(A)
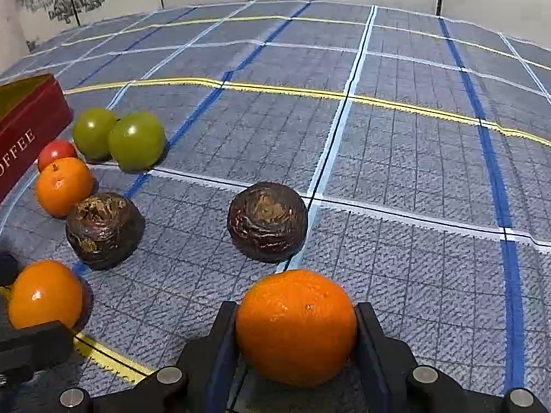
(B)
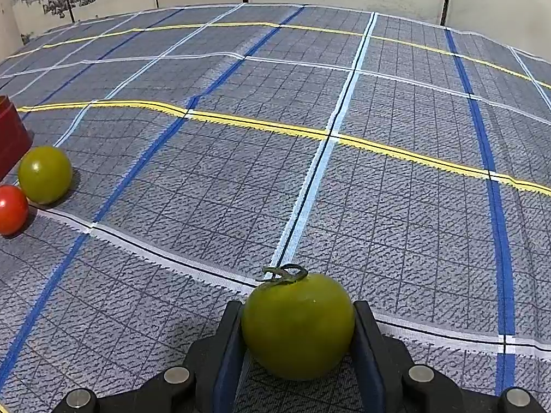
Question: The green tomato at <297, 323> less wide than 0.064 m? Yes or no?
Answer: Yes.

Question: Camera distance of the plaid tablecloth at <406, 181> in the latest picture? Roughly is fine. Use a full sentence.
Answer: Measured from the camera, the plaid tablecloth at <406, 181> in the latest picture is 0.18 m away.

